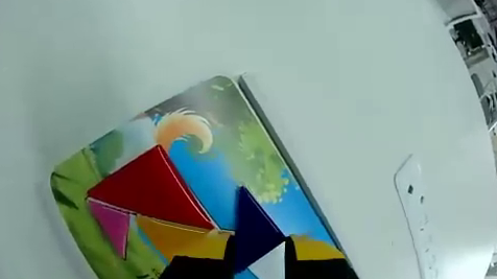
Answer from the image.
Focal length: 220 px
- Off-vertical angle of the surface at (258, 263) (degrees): 86°
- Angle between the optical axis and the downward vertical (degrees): 20°
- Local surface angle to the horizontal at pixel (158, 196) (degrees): 2°
